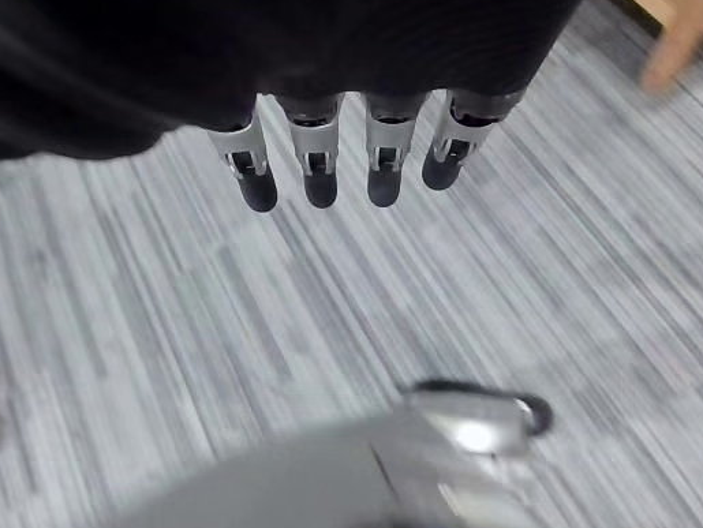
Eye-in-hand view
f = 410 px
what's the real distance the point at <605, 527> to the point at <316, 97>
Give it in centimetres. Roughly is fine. It comes to 63 centimetres.
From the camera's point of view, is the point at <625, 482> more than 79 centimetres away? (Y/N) N.
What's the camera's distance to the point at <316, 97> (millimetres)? Depth: 99 millimetres.
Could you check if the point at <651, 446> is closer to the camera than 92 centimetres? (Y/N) Y.
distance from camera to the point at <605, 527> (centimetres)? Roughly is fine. About 50 centimetres.
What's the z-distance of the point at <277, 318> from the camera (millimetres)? Around 666 millimetres.
